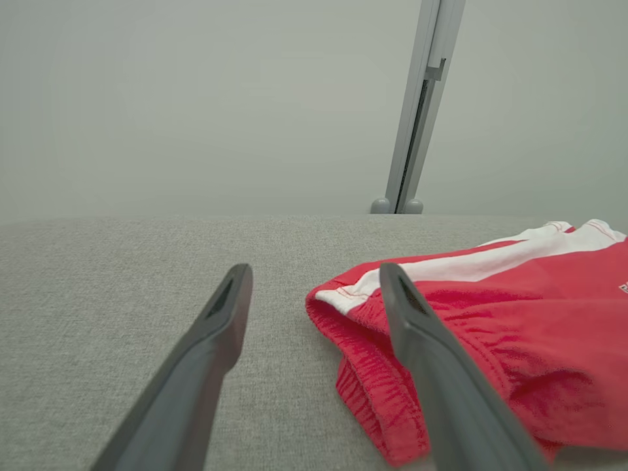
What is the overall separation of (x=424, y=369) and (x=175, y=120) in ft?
2.062

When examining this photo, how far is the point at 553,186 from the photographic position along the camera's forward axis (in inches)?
27.51

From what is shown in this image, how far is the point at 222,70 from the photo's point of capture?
55.0 centimetres

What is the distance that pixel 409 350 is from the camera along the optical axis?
78 mm

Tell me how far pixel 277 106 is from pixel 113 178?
349 mm

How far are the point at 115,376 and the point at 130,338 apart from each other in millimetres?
26

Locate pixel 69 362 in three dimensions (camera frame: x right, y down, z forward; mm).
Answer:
(-132, 69, 169)

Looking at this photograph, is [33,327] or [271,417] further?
[33,327]

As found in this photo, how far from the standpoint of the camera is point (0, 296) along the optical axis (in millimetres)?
216

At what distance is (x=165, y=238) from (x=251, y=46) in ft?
1.308

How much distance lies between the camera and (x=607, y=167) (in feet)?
2.229

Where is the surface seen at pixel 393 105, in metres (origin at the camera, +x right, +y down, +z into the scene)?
(0.148, -0.242, 0.598)

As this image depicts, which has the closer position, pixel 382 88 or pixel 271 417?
pixel 271 417

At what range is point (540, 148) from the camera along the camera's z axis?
651mm

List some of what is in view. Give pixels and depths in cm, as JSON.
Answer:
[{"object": "grey metal post", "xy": [421, 105], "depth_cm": 61.5}]

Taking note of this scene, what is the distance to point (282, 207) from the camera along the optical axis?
69.0 centimetres

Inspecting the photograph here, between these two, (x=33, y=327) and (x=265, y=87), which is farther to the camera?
(x=265, y=87)

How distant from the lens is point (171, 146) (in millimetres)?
609
